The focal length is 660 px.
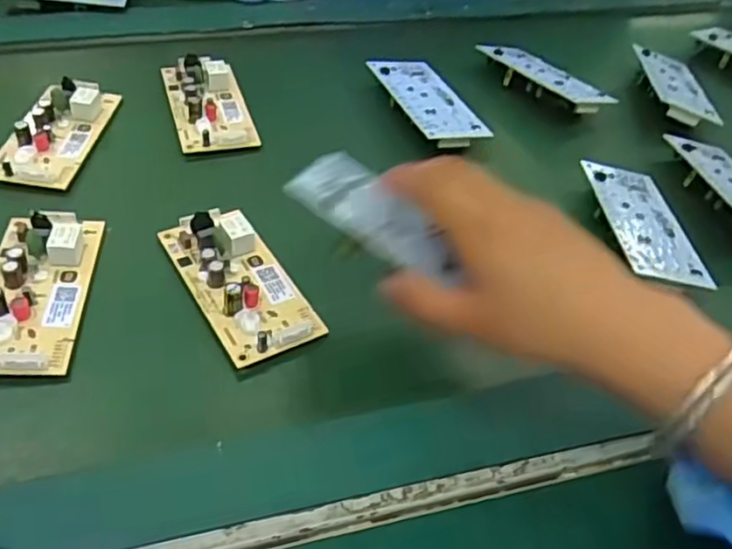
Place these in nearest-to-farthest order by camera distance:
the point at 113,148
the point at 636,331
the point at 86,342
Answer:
the point at 636,331
the point at 86,342
the point at 113,148

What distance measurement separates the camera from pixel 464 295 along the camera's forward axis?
0.285m

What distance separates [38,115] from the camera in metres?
0.453

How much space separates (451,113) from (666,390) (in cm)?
28.9

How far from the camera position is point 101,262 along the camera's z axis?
15.09 inches

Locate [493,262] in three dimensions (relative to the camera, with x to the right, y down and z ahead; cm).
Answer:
(5.3, -0.5, 27.6)

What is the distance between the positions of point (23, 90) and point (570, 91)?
41.8 cm

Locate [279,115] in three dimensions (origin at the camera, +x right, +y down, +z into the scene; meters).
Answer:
(-0.066, -0.120, 0.498)

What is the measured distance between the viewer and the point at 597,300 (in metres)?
0.265

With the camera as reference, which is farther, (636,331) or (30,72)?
(30,72)

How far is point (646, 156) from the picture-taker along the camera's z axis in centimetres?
51.4

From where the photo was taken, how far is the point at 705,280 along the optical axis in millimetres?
396

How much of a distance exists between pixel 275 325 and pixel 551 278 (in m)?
0.159

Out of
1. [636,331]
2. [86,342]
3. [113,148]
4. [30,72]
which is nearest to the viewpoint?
[636,331]

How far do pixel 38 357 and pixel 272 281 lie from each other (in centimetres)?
13.0

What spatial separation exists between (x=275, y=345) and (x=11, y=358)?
132 millimetres

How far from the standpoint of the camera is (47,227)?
37.7cm

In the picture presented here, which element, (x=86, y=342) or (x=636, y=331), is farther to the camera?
(x=86, y=342)

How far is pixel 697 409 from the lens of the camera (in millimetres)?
256

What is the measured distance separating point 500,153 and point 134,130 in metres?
0.280

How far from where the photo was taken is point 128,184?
434mm

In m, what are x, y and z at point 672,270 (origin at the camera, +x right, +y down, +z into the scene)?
(0.178, -0.002, 0.391)
